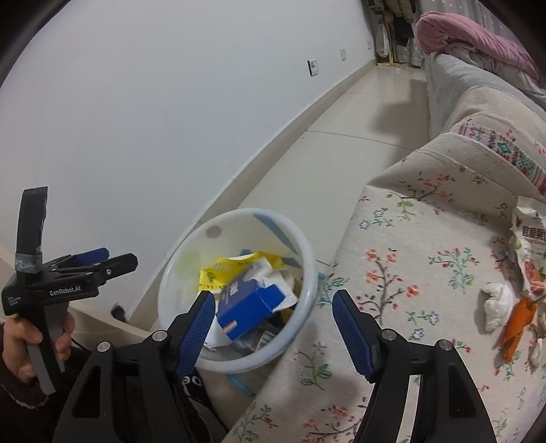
### Say the depth of the spot at <312, 85>. Report lengths in cm. Leave out the unit.
81.9

### how far past the bin located at <307, 272> is the spot at <316, 102>, depth-wise
Report lengths in cm. Leave out the unit.
70.7

### What depth would a depth sensor at the camera report for the spot at <409, 202> in cm? Leave out the unit.
17.2

### How far into the scene is the spot at <286, 60>, counting from the camera in cm? Leave out the unit.
62.5

### Determine whether the spot at <396, 311> is positioned farther from the camera than the spot at <353, 319>. Yes or no?
yes

### Distance of the spot at <120, 300> from camera < 30 cm? Yes or no?
no

### how far between the spot at <316, 102> and the bin located at <307, 272>
Report lengths in cm. Leave out the unit.
103.2

